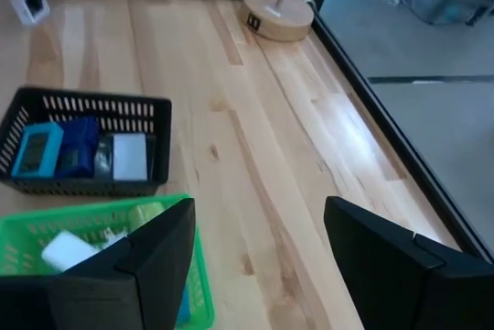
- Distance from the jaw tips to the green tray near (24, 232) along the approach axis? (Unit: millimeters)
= 111
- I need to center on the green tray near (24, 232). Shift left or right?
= left
